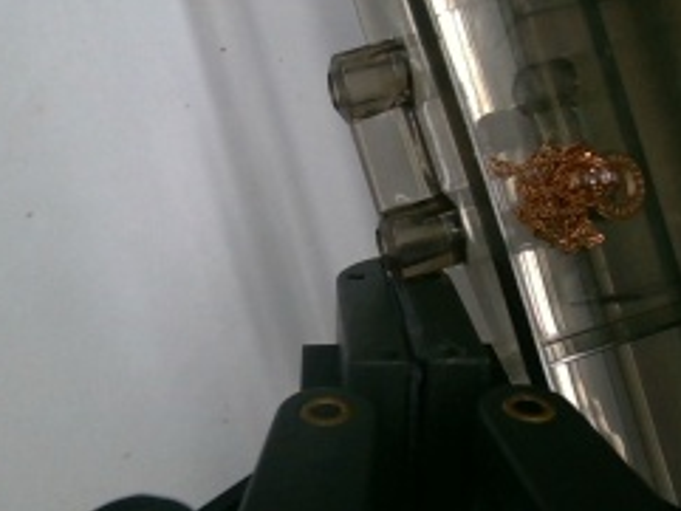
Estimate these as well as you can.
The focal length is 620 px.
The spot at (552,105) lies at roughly 12 centimetres from the camera.
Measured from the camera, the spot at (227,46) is 15 centimetres away.
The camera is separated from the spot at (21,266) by 14 centimetres.
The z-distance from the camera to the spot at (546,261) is 11 centimetres.
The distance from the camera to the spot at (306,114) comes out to 15 centimetres.
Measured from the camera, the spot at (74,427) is 13 centimetres away.
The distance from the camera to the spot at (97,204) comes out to 14 centimetres.
